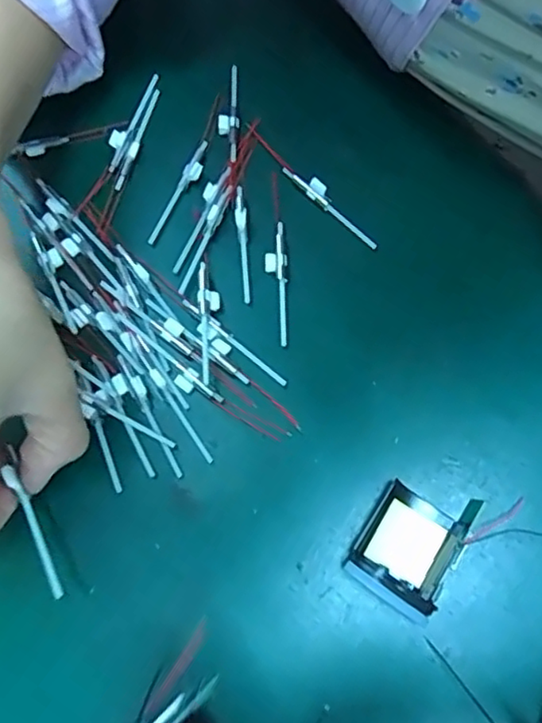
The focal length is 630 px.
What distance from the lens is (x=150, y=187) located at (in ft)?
1.005

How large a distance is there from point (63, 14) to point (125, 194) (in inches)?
3.19

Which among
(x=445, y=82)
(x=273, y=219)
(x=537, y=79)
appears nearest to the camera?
(x=537, y=79)

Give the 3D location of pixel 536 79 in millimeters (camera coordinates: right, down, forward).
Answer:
(103, -110, 234)

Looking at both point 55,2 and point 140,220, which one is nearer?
point 55,2

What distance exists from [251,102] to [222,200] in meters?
0.059

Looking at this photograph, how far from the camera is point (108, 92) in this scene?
0.317 m

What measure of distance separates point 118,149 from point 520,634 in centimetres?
28.0

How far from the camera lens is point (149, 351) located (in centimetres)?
28.2

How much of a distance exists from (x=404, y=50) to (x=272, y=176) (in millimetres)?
85

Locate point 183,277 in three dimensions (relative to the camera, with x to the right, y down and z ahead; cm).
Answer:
(-4.0, -3.9, 29.2)

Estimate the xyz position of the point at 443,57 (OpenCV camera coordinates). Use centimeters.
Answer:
(7.2, -12.7, 25.2)

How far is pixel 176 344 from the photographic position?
11.04 inches

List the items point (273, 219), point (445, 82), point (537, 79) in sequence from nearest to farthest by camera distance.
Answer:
point (537, 79) → point (445, 82) → point (273, 219)

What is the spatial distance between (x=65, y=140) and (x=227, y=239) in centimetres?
10.1

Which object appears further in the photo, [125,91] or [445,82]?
[125,91]

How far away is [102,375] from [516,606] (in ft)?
0.643

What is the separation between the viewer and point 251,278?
29.0cm

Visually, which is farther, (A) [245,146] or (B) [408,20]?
(A) [245,146]

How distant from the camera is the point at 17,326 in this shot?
210 mm

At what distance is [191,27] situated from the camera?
1.093ft

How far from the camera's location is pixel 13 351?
0.209 metres

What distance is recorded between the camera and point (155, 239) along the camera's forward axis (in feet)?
0.986
